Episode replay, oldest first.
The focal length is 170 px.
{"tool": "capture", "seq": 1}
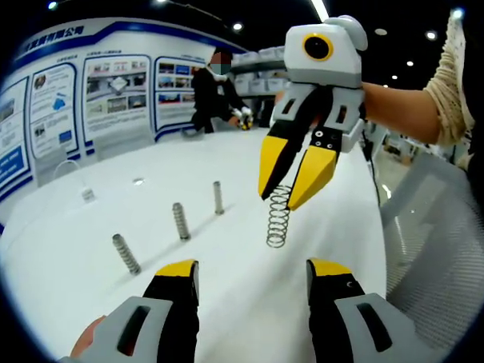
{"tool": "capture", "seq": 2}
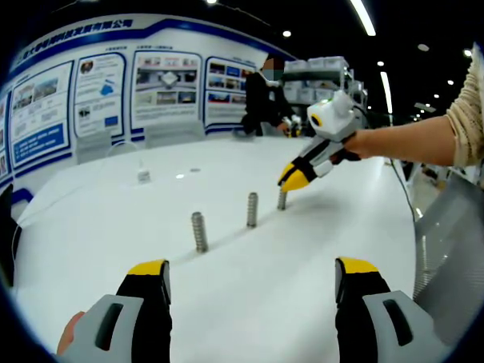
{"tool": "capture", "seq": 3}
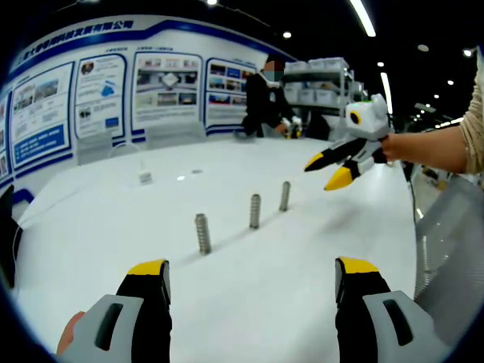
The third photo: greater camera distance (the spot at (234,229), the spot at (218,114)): The spot at (218,114)
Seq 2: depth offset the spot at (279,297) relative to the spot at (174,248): -7 centimeters
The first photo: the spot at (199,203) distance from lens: 32 centimeters
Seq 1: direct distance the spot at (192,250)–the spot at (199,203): 13 centimeters
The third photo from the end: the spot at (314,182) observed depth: 10 centimeters
